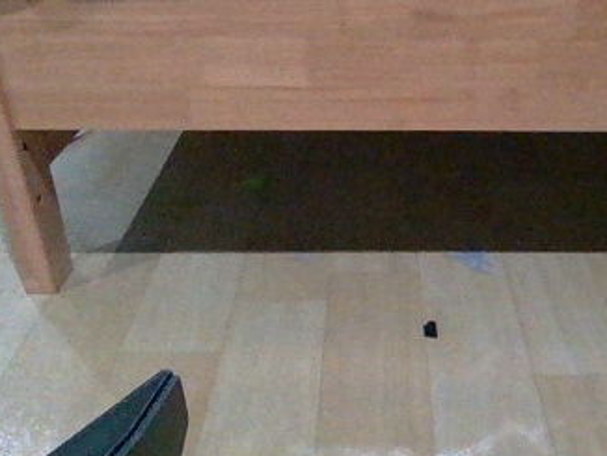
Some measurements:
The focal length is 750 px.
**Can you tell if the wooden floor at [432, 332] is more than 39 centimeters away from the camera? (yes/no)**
Yes.

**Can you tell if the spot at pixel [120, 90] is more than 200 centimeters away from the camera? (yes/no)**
No.

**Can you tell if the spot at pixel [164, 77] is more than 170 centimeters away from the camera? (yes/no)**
No.

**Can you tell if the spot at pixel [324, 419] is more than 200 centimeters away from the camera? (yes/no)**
No.

